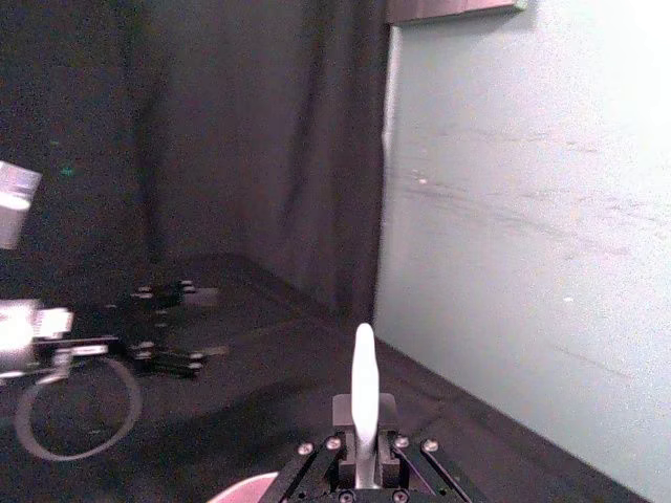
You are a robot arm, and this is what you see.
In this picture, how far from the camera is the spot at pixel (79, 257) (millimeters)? 705 millimeters.
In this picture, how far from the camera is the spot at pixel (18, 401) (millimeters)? 428 millimeters.
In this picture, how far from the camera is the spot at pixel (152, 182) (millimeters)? 733 millimeters.
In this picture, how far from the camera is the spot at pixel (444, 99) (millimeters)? 757 millimeters.
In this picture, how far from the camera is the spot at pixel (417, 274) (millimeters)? 877 millimeters.
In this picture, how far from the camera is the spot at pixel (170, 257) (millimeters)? 805 millimeters.
